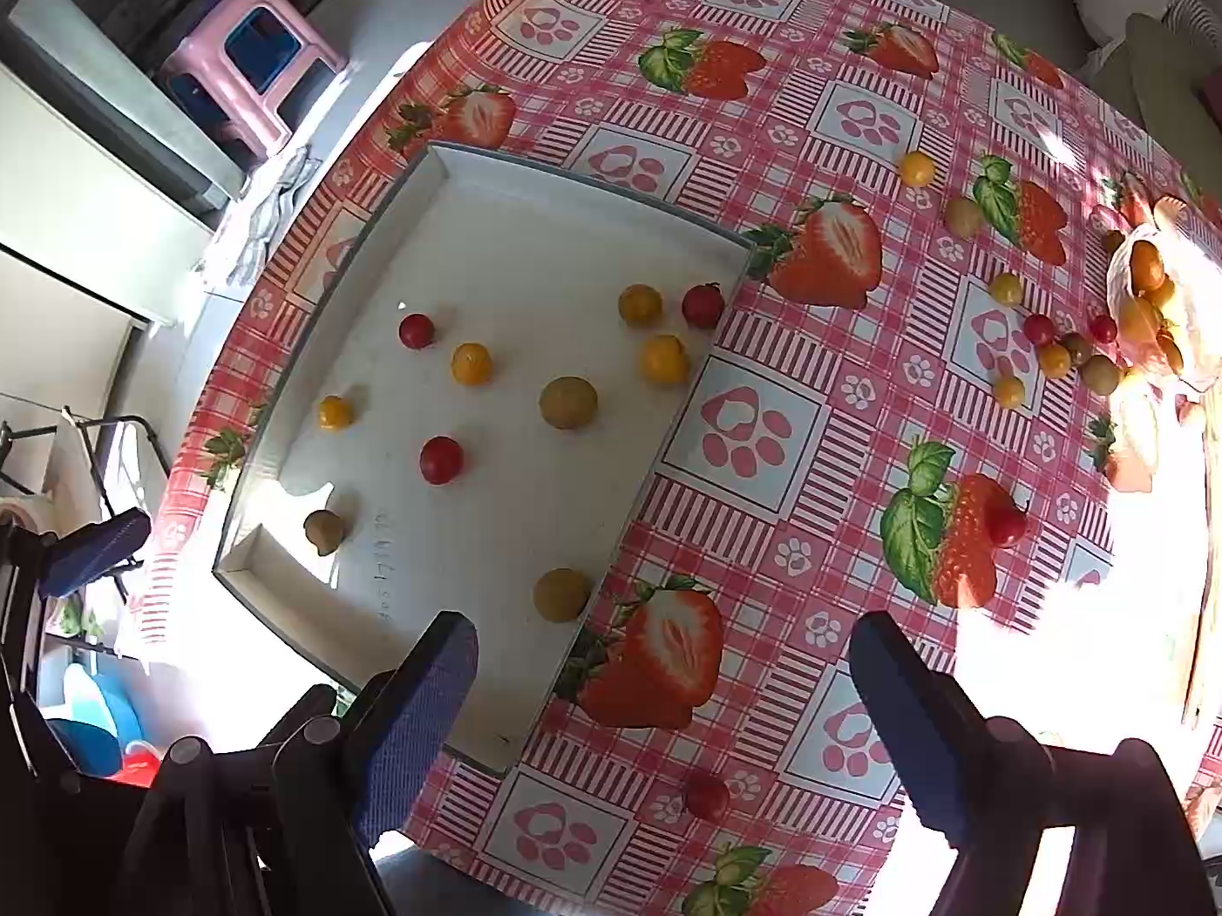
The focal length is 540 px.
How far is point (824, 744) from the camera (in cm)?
24.5
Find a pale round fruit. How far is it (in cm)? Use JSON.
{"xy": [570, 398], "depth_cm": 24.3}
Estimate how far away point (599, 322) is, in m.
0.269
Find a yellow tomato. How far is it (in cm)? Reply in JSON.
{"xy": [468, 359], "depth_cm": 24.6}
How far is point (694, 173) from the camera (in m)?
0.284
